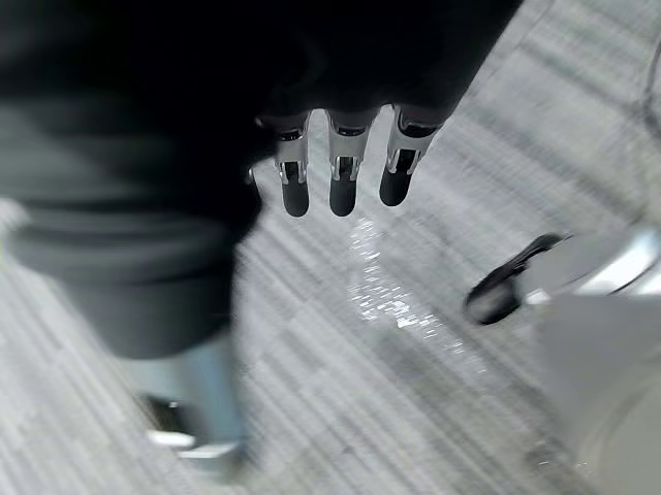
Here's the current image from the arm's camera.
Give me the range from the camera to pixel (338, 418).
24.8 inches
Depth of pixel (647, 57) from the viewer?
21.8 inches
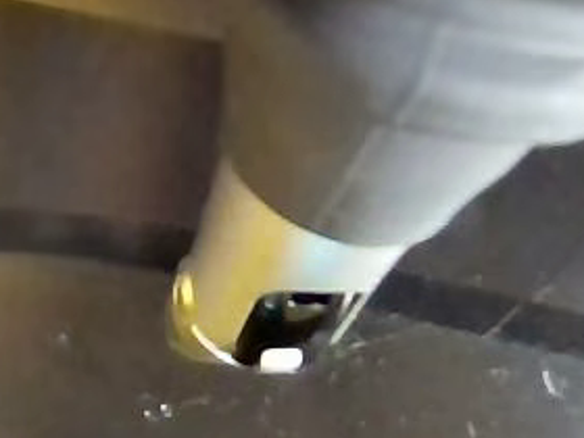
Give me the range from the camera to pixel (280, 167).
3.3 inches
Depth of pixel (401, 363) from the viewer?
6.0 inches
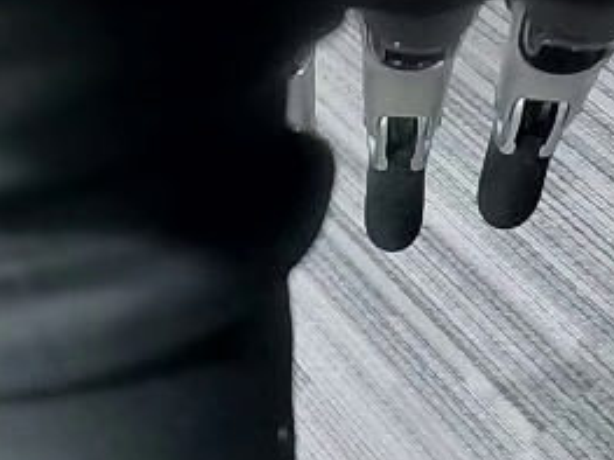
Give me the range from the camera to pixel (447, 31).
4.2 inches
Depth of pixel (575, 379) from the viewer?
23.0 inches
